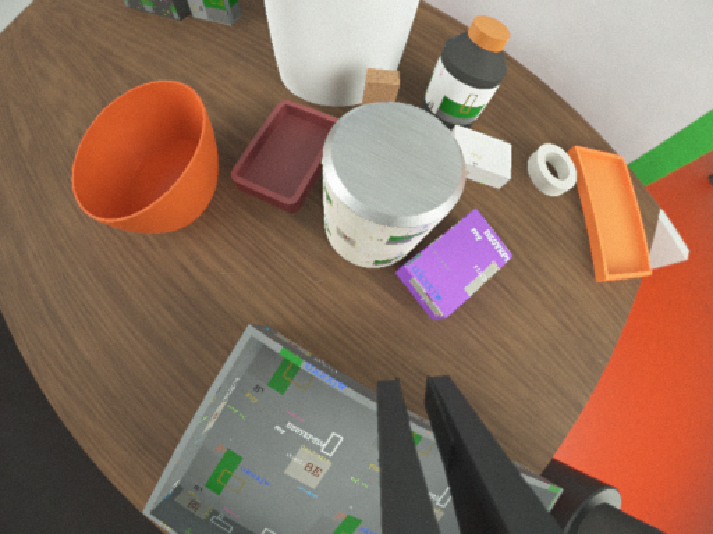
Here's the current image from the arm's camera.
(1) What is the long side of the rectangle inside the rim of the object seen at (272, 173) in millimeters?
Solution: about 79 millimeters
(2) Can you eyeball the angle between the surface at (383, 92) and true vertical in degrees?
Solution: about 0°
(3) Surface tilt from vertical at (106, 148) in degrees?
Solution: about 8°
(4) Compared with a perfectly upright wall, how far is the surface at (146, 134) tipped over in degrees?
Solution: about 15°
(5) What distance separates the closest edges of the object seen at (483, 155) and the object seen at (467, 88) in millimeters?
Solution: about 7 millimeters
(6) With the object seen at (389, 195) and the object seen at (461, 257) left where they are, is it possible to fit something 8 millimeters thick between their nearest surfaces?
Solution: no
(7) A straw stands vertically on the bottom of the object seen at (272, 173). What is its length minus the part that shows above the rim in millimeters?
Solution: about 14 millimeters
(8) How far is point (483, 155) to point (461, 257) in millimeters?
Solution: about 100 millimeters
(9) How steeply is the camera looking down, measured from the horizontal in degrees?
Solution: about 78°
